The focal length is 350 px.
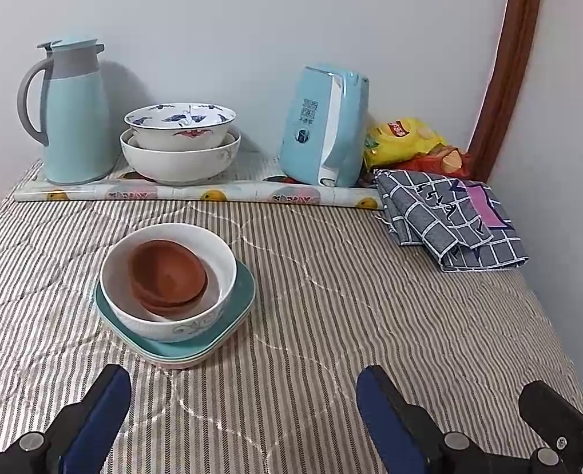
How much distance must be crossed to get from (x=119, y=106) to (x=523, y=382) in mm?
780

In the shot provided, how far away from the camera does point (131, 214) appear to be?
46.2cm

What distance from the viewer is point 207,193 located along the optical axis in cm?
50.5

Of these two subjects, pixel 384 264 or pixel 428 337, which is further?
pixel 384 264

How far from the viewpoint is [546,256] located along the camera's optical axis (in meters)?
0.597

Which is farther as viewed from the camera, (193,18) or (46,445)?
(193,18)

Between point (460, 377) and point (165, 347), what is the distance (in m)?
0.316

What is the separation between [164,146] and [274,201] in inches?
7.23

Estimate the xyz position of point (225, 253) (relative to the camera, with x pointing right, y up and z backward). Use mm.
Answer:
(-61, -15, -323)

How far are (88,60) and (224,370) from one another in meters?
0.484

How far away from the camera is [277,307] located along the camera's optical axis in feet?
1.248

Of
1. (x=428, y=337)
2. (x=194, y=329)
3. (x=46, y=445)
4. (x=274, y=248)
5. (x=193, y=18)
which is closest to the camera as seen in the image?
(x=46, y=445)

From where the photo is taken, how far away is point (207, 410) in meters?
0.267

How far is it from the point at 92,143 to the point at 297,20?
418 millimetres

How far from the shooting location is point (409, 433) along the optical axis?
0.258 ft

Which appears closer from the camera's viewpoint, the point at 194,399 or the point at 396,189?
the point at 194,399

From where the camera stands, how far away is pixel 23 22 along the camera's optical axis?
0.414m

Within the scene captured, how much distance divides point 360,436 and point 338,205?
0.373m

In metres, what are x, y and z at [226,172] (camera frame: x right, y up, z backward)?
(-0.111, 0.114, -0.604)

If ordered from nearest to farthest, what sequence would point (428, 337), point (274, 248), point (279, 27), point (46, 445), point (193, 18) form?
point (46, 445) < point (428, 337) < point (274, 248) < point (193, 18) < point (279, 27)

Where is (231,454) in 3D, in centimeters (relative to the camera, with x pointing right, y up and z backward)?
(-4.4, -17.3, -24.1)

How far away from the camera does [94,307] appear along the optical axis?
1.073 ft

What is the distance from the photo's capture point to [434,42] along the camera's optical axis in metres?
0.622
